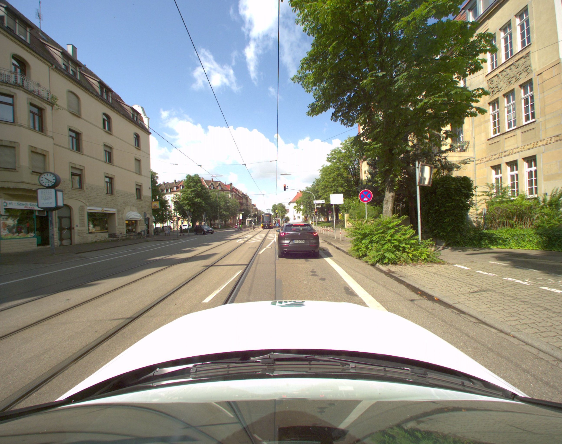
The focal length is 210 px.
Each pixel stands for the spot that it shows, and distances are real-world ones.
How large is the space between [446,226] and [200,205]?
46.7 metres

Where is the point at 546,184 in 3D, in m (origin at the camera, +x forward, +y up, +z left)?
(10.72, 1.85, -13.36)

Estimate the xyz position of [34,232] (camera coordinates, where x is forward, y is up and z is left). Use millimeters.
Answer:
(16723, -926, 19911)

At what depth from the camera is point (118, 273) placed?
7.23 m

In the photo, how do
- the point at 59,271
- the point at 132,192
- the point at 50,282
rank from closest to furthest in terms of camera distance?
the point at 50,282
the point at 59,271
the point at 132,192

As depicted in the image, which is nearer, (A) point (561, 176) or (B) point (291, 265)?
(B) point (291, 265)

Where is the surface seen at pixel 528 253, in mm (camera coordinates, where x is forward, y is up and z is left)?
(7204, -1099, -8362)

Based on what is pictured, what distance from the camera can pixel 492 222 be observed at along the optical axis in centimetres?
1162

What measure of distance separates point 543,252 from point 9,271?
69.8ft

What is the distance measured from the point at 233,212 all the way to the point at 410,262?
74.7 metres

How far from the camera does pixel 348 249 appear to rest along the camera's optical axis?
1054cm

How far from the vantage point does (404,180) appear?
12109mm

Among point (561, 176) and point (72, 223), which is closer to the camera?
point (561, 176)

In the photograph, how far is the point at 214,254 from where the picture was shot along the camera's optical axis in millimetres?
10373

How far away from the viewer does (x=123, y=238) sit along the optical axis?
25.1m

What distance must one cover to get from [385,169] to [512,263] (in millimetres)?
4672

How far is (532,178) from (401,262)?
37.0ft

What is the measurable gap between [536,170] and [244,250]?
16.0 meters

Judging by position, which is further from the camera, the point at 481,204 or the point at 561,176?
the point at 481,204

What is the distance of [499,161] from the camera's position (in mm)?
12902

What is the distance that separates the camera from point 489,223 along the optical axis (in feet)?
40.2

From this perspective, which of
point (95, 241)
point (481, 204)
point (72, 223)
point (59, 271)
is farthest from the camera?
point (95, 241)

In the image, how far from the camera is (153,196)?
36587 mm
